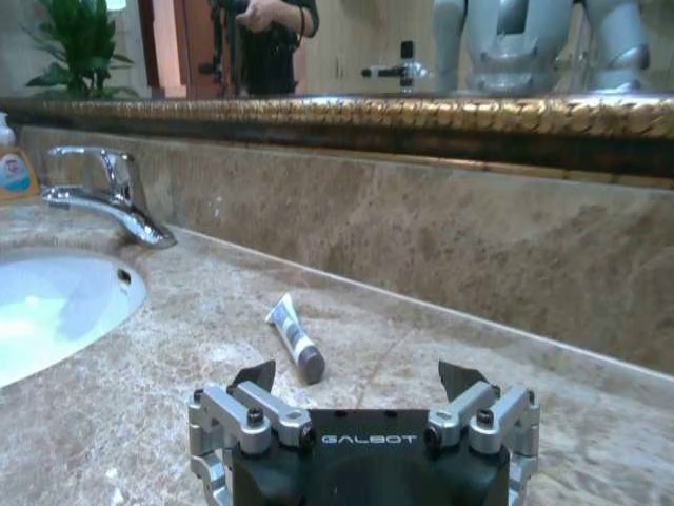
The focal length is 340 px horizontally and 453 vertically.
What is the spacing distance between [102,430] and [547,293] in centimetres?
39.8

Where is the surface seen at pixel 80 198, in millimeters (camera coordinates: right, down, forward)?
(-409, -72, 534)

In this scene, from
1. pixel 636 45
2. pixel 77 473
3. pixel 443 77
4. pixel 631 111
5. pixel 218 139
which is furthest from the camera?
pixel 443 77

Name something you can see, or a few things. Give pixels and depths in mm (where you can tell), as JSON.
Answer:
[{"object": "sink", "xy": [47, 306]}, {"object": "low marble backsplash", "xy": [421, 226], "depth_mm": 398}, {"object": "chrome faucet", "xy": [106, 194]}, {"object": "orange-yellow bottle", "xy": [13, 162], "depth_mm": 862}]

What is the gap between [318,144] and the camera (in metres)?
0.462

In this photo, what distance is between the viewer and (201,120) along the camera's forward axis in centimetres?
57.8

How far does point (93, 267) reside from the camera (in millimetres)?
591

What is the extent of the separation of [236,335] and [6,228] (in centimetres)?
65.9

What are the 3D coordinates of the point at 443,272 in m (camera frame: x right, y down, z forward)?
(0.118, 0.011, 0.391)

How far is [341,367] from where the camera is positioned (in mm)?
320

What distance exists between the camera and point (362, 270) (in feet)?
1.481

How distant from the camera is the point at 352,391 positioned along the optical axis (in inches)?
11.54

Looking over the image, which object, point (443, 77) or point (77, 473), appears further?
point (443, 77)

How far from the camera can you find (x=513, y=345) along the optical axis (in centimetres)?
33.9

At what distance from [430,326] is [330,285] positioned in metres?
0.143

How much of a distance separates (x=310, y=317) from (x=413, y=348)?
120 mm

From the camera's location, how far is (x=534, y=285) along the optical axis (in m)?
0.341
